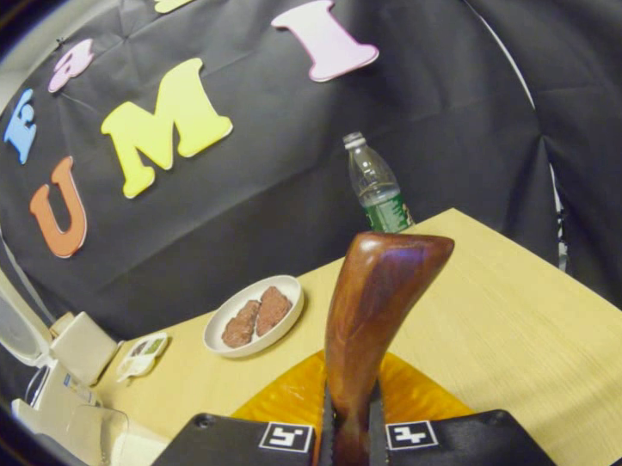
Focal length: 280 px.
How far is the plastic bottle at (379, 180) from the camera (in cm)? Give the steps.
Physical span ≈ 6.2 cm
Edge pixels: (354, 191), (394, 174)
Span in the image = sqrt((394 - 354)^2 + (191 - 174)^2) = 43 px
Depth = focal length * physical span / span in the image = 280 * 6.2 / 43 = 40.4 cm
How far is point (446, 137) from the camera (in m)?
0.571
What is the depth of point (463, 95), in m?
0.532
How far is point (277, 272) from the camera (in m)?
0.652
